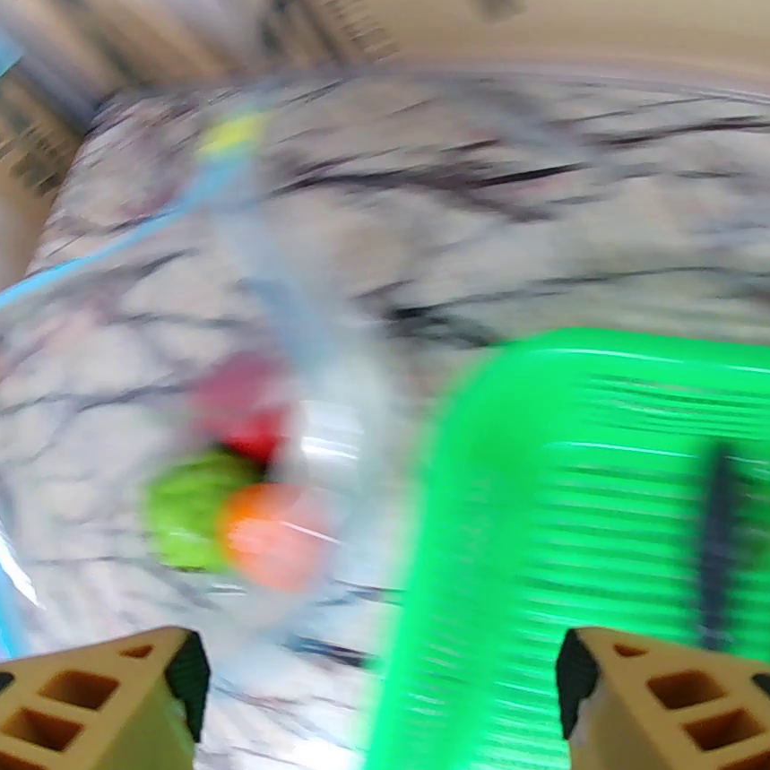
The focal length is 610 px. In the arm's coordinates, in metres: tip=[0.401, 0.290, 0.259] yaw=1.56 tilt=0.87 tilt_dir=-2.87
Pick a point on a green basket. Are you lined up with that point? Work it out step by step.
Green basket: at (568, 462)
Going straight down, the gripper lands at: (534, 549)
Gap right in the image ≈ 0.021 m
Gap up in the image ≈ 0.050 m
Image right, in the arm's axes = (cos(yaw), sin(yaw)) = (cos(1.56), sin(1.56)) = (0.011, 1.000)
Image up, in the arm's axes = (-sin(yaw), cos(yaw)) = (-1.000, 0.011)
Move = gap right · image right + gap up · image up = 0.021 · (0.011, 1.000) + 0.050 · (-1.000, 0.011) = (-0.050, 0.022) m
Target = tip + move = (0.401, 0.290) + (-0.050, 0.022) = (0.351, 0.312) m
Distance to move = √((-0.050)² + 0.022²) = 0.055 m
Lined up (within 0.02 m)? 0.055 ≥ 0.02, so no
